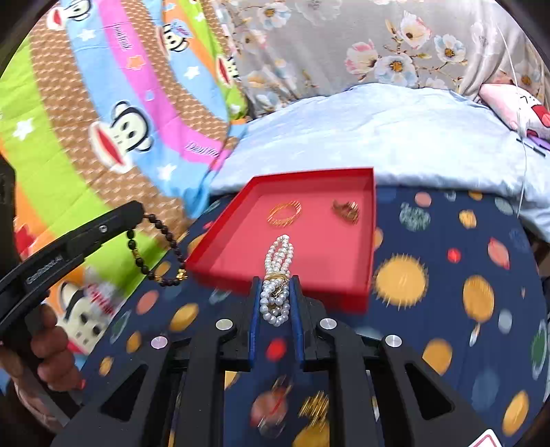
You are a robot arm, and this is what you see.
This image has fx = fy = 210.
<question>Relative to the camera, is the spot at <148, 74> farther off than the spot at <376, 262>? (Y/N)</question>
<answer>Y.</answer>
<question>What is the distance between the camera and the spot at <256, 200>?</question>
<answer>44.0 cm.</answer>
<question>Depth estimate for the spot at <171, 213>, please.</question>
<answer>45.8 cm.</answer>
